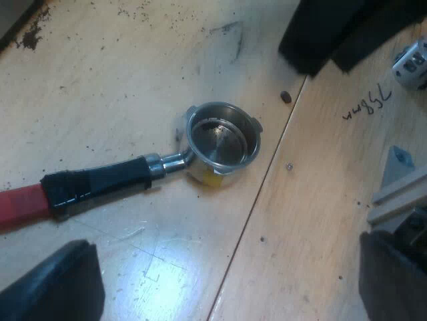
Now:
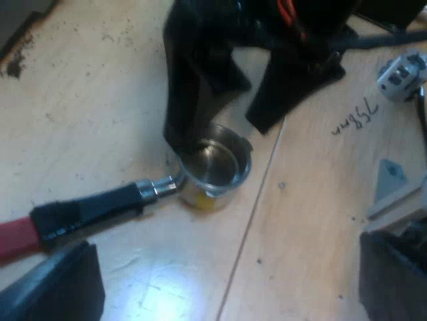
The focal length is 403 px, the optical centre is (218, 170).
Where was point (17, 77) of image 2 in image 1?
[33, 48]
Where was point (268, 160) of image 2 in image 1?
[277, 142]
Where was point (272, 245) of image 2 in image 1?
[276, 224]
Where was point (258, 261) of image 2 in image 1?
[261, 239]
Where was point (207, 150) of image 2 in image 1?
[217, 128]
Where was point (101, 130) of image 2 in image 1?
[113, 103]
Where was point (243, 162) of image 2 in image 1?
[252, 143]
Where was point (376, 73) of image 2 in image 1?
[392, 59]
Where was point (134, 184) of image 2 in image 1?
[143, 158]
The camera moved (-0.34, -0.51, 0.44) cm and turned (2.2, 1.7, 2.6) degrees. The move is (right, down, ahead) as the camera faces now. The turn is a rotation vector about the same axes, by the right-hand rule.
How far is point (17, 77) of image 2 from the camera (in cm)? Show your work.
In image 1: (33, 48)
Lens distortion: small
With the camera's turn undone = (33, 48) rotated by (-2.2, -1.7, -2.6) degrees = (15, 72)
Shift in y = 72 − 77 = -5 px, too small to triangulate
Depth by eye ≈ 33.5 cm
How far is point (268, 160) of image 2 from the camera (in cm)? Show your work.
In image 1: (277, 142)
Lens distortion: small
With the camera's turn undone = (277, 142) rotated by (-2.2, -1.7, -2.6) degrees = (264, 155)
Shift in y = 155 − 160 = -5 px, too small to triangulate
Depth by eye ≈ 36.0 cm
